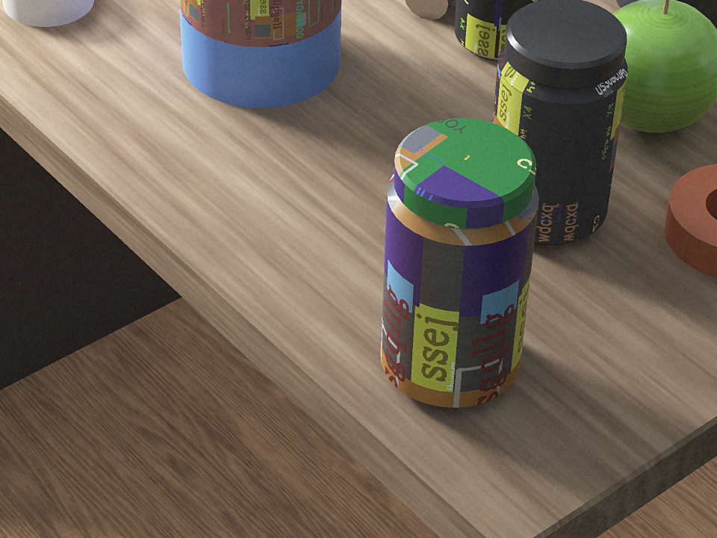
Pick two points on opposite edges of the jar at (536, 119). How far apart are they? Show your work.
Physical span: about 6.0 cm
Edge pixels: (492, 116), (619, 127)
Span in pixels = sqrt((619 - 492)^2 + (127 - 116)^2) = 127 px
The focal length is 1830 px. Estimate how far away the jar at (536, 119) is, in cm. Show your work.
Depth = focal length * physical span / span in pixels = 1830 * 6.0 / 127 = 86.5 cm
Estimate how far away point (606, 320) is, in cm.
87.0
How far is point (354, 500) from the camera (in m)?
1.94
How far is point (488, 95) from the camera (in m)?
1.00
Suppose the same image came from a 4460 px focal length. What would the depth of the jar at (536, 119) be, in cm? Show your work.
Depth = focal length * physical span / span in pixels = 4460 * 6.0 / 127 = 210.7 cm
